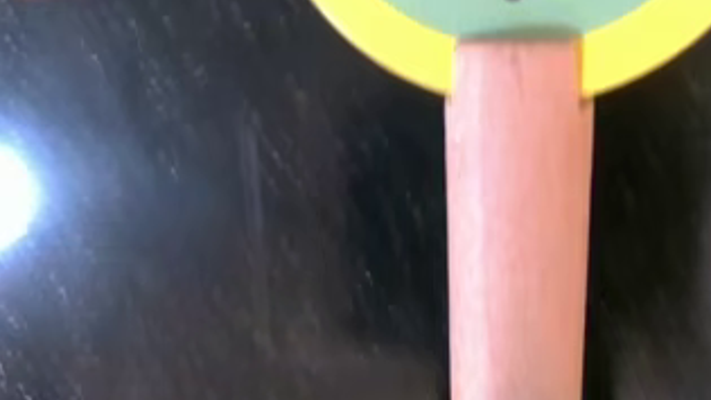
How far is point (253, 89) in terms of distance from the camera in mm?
92

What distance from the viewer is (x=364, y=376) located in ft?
0.33

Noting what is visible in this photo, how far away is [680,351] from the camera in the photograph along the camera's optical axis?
8.8cm

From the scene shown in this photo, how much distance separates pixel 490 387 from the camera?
8.2 cm

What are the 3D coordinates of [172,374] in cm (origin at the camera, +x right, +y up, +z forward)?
(-2.6, -2.5, 10.9)

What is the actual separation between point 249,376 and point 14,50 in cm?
5.1

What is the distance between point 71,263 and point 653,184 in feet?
0.25

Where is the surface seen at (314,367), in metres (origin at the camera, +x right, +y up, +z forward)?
(-0.005, -0.023, 0.103)

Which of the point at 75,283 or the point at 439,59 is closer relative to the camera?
the point at 439,59

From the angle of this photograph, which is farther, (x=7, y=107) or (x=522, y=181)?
(x=7, y=107)

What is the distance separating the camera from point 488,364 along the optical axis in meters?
0.08

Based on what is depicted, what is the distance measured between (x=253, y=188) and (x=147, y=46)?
0.02 metres

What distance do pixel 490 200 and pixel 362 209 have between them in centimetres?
2.1

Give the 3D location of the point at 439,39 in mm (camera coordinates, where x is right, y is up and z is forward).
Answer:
(9, 16, 77)

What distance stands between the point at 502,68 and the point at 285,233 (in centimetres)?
3.8

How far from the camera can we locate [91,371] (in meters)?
0.11

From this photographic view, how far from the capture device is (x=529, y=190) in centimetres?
7.6

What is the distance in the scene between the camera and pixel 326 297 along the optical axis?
0.10 meters

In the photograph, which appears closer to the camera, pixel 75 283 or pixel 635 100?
pixel 635 100

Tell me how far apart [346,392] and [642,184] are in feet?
0.16

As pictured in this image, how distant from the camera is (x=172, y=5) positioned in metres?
0.09
